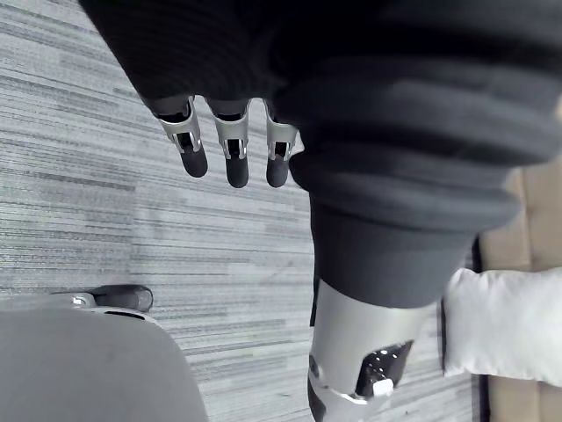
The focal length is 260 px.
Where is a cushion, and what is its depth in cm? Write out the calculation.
Pixel: (502, 314)
Edge pixels: (503, 271), (503, 375)
Apparent size = 375 - 271 = 104 px
Physical size ≈ 36.7 cm
Distance from the camera = focal length · physical size / apparent size = 260 · 36.7 / 104 = 91.8 cm
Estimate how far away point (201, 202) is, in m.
0.601
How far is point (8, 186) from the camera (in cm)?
46.3
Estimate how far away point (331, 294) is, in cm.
6.7
